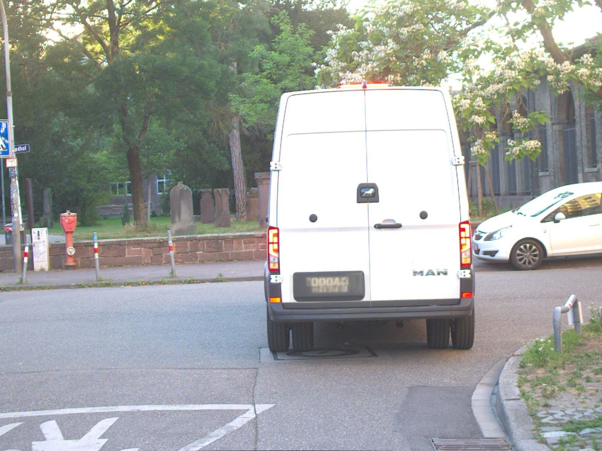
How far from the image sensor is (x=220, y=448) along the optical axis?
8388 mm

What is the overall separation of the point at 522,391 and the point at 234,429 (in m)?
2.32

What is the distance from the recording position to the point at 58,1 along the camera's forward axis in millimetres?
43621

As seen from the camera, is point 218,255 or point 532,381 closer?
point 532,381

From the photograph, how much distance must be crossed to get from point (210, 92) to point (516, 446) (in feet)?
118

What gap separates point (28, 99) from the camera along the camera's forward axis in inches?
1740

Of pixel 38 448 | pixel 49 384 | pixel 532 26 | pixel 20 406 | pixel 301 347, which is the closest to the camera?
pixel 38 448

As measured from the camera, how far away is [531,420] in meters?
8.77

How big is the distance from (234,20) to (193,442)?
44309 mm

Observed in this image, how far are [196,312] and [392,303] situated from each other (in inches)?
277

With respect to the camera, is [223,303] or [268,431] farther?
[223,303]

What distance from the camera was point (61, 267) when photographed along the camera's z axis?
93.2 ft

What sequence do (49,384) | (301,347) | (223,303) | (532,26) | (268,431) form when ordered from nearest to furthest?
(268,431)
(49,384)
(301,347)
(223,303)
(532,26)

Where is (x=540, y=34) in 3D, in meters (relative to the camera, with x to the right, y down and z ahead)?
(4.85, -3.84, 26.15)

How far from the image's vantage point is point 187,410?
990 cm

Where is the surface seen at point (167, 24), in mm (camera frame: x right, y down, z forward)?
(-5487, -8263, 53120)

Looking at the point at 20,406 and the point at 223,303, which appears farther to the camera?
the point at 223,303

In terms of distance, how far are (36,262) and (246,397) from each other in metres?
18.7

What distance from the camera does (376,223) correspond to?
1171 cm

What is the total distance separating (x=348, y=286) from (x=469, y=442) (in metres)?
3.40

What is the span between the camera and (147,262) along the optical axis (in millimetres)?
28520

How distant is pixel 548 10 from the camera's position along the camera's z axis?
2784 cm

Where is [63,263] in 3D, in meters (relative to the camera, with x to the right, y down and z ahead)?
(-5.26, 0.83, 28.50)
